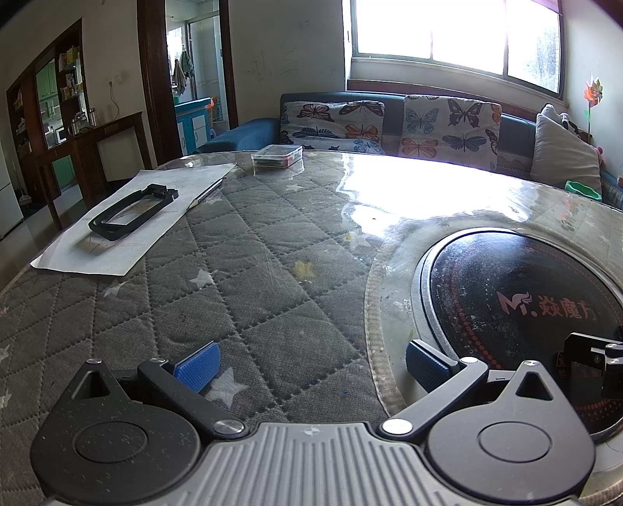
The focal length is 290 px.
Input: I want to know how far the table at pixel <273, 241> is from the camera. Report lengths in inches. Tell me briefly.
Output: About 9.9 inches.
Input: Tell me how far into the scene the point at <164, 201> sits, measured from the camera. Report lengths in inches. Tell me briefly.
Output: About 12.4 inches.
Input: The point at <275, 356> or the point at <95, 183>, which one's closer? Tell me briefly.
Output: Should be the point at <275, 356>.
Input: Which sits further from the lens, the point at <477, 181> or the point at <546, 143>? Tell me briefly.
Output: The farther one is the point at <546, 143>.
Input: Given the point at <134, 127> and the point at <284, 383>, return the one farther from the camera. Tell me briefly.
Output: My answer is the point at <134, 127>.
Input: I want to know how far the table at pixel <273, 241> is from the point at <134, 127>. Report lengths in inches. Tell me briefly.
Output: Straight line: 101.2 inches.
